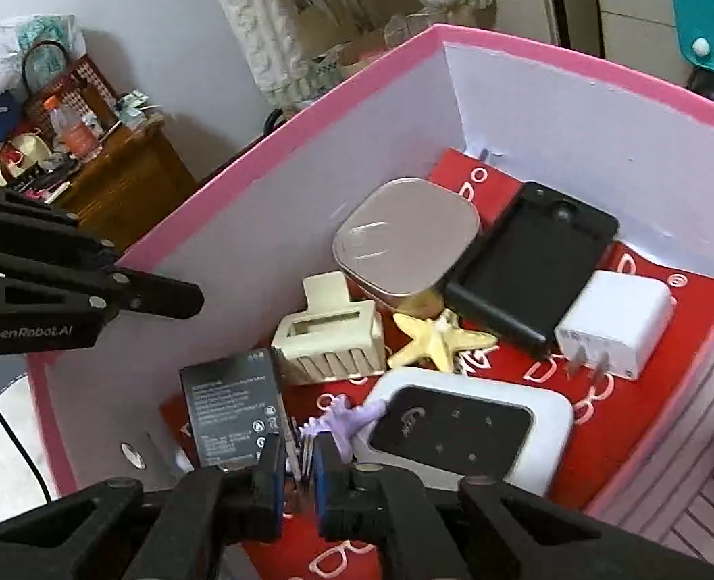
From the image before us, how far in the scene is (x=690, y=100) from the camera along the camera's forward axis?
172mm

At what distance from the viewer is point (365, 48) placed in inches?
42.55

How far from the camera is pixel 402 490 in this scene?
8.6 centimetres

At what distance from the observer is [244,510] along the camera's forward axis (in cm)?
8.6

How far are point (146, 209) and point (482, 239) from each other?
1013 mm

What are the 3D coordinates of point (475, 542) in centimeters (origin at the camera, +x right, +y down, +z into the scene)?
(2.1, 4.2, 7.6)

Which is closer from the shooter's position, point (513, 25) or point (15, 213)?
point (15, 213)

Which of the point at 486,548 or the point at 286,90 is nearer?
the point at 486,548

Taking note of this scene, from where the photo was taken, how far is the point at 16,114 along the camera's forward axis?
0.945 m

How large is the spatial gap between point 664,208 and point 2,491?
33.96 inches

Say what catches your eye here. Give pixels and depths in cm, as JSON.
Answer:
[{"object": "pink box", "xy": [608, 82], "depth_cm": 20.5}]

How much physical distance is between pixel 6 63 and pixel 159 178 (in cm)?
50.6

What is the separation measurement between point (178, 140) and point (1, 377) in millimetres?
939

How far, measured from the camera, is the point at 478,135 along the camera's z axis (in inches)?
12.46

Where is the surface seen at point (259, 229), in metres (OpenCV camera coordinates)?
(-0.050, -0.032, 0.259)

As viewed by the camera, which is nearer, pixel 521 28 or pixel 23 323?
pixel 23 323

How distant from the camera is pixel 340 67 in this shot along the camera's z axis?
100.7cm

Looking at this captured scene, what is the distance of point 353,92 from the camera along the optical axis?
0.256 metres
